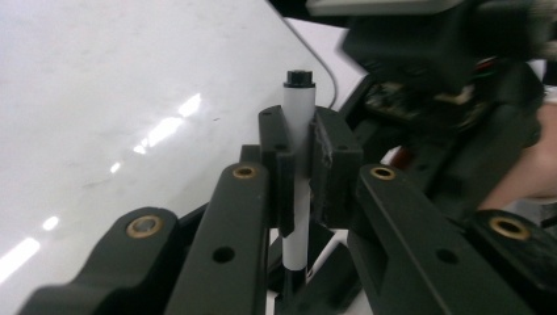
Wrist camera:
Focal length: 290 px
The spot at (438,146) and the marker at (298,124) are 6.0 centimeters apart.
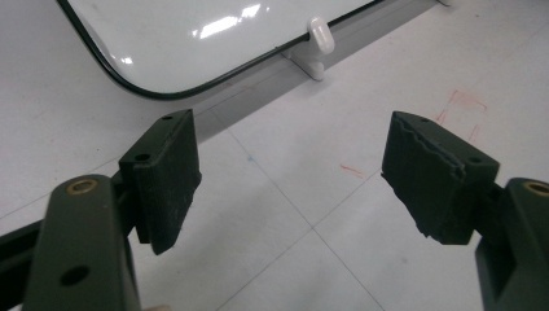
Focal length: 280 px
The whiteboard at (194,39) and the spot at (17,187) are 11.3 centimeters apart.
